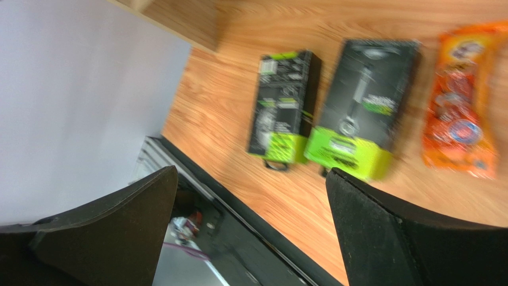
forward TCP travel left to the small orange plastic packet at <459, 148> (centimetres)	9.8
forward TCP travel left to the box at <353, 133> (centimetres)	14.5
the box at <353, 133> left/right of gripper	right
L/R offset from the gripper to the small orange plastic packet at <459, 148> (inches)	9.4 to the right
